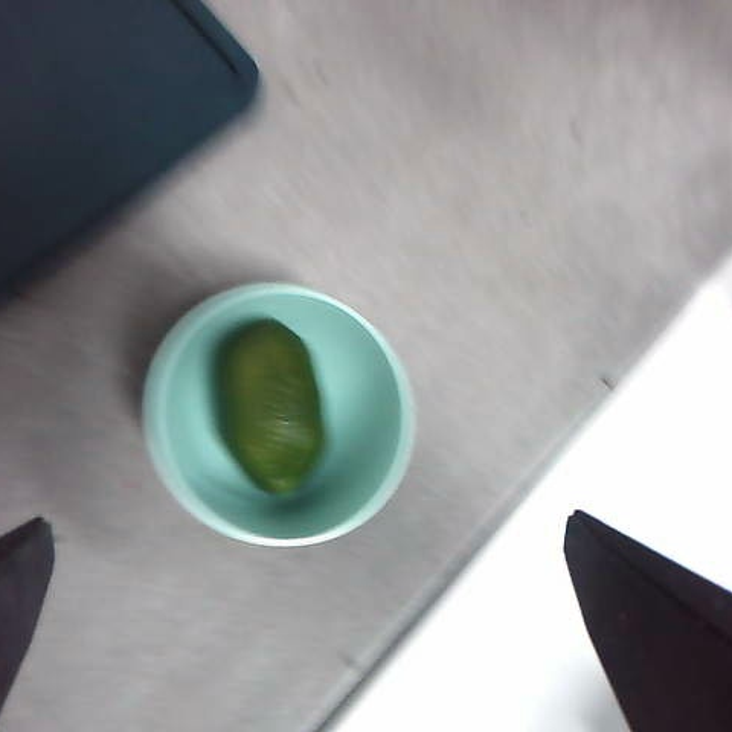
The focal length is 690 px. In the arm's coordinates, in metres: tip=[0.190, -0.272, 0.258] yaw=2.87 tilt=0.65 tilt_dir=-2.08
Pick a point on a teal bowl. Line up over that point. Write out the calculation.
Teal bowl: at (366, 397)
Where the gripper would land: (233, 550)
Gap right in the picture ≈ 0.064 m
Gap up in the picture ≈ 0.075 m
Picture right, in the arm's axes = (cos(yaw), sin(yaw)) = (cos(2.87), sin(2.87)) = (-0.963, 0.268)
Picture up, in the arm's axes = (-sin(yaw), cos(yaw)) = (-0.268, -0.963)
Move = gap right × picture right + gap up × picture up = 0.064 × (-0.963, 0.268) + 0.075 × (-0.268, -0.963) = (-0.082, -0.055) m
New position = tip + move = (0.190, -0.272) + (-0.082, -0.055) = (0.108, -0.327) m
Distance to move = √((-0.082)² + (-0.055)²) = 0.099 m
Lined up before moving (within 0.02 m)? 0.099 ≥ 0.02, so no
